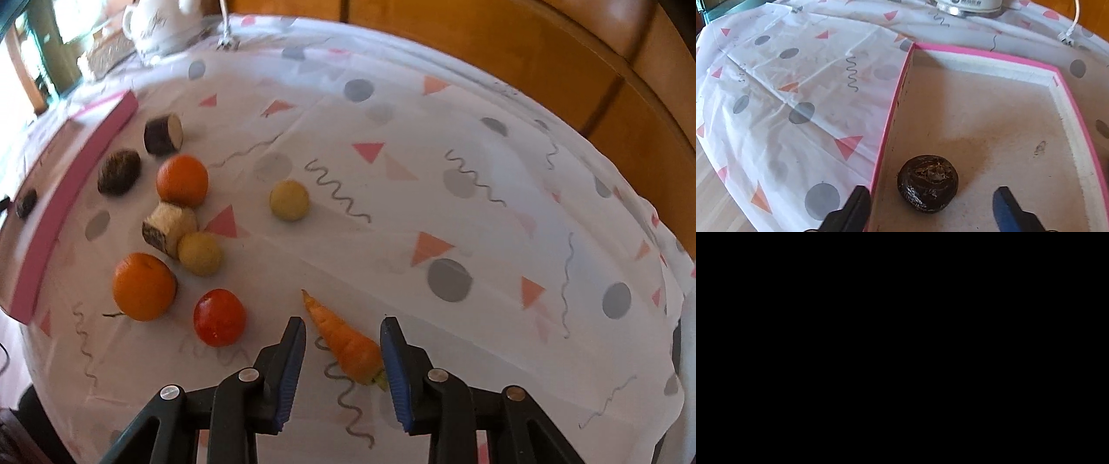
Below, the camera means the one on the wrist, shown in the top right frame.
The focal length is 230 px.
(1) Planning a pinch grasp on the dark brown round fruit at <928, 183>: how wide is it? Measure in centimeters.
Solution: 4.1 cm
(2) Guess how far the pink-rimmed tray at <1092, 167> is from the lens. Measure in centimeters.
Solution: 17.4 cm
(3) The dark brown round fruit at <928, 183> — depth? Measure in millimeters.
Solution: 152 mm
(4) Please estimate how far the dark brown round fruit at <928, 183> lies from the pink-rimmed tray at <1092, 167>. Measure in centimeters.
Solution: 15.1 cm
